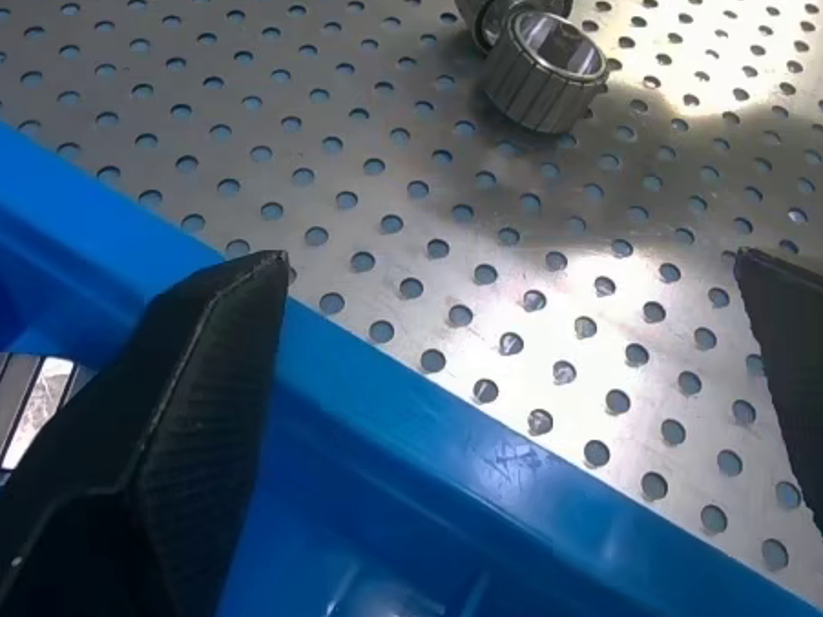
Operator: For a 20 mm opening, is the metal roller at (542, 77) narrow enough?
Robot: No.
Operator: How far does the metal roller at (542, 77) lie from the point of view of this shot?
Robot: It's 21.1 cm away.
